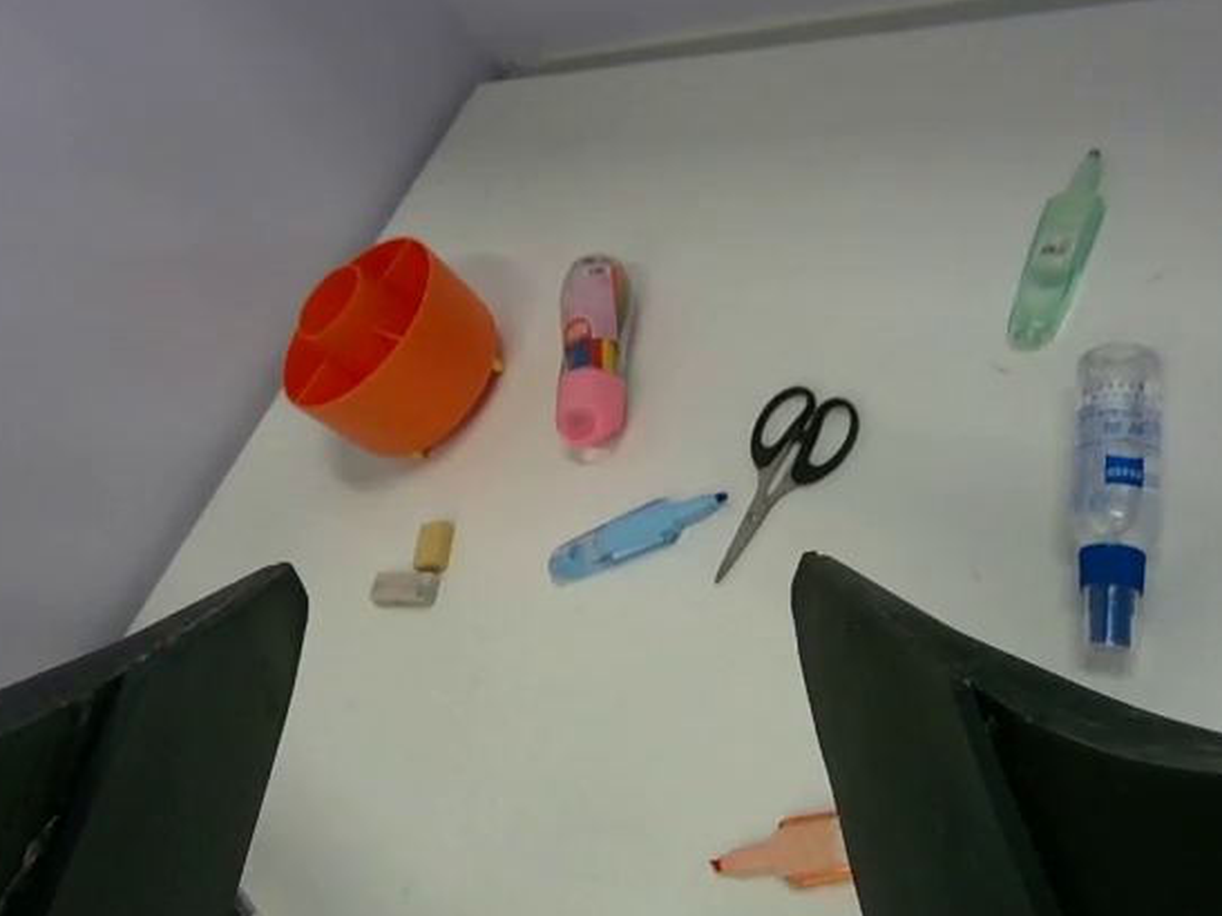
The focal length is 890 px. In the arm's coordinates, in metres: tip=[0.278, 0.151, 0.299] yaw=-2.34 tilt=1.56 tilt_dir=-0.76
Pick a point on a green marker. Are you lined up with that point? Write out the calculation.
Green marker: at (1068, 229)
Going straight down, the gripper lands at: (979, 901)
Gap right in the picture ≈ 0.130 m
Gap up in the picture ≈ 0.281 m
Picture right, in the arm's axes = (cos(yaw), sin(yaw)) = (cos(-2.34), sin(-2.34)) = (-0.696, -0.718)
Picture up, in the arm's axes = (-sin(yaw), cos(yaw)) = (0.718, -0.696)
Move = gap right × picture right + gap up × picture up = 0.130 × (-0.696, -0.718) + 0.281 × (0.718, -0.696) = (0.111, -0.289) m
New position = tip + move = (0.278, 0.151) + (0.111, -0.289) = (0.389, -0.138) m
Length of the move = √(0.111² + (-0.289)²) = 0.310 m
Lined up (within 0.02 m)? 0.310 ≥ 0.02, so no
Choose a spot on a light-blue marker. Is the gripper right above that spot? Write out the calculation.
Light-blue marker: at (651, 526)
Going straight down, the gripper lands at: (979, 901)
Gap right in the picture ≈ -0.116 m
Gap up in the picture ≈ 0.205 m
Picture right, in the arm's axes = (cos(yaw), sin(yaw)) = (cos(-2.34), sin(-2.34)) = (-0.696, -0.718)
Picture up, in the arm's axes = (-sin(yaw), cos(yaw)) = (0.718, -0.696)
Move = gap right × picture right + gap up × picture up = -0.116 × (-0.696, -0.718) + 0.205 × (0.718, -0.696) = (0.228, -0.059) m
New position = tip + move = (0.278, 0.151) + (0.228, -0.059) = (0.506, 0.092) m
Length of the move = √(0.228² + (-0.059)²) = 0.236 m
Lined up (within 0.02 m)? 0.236 ≥ 0.02, so no
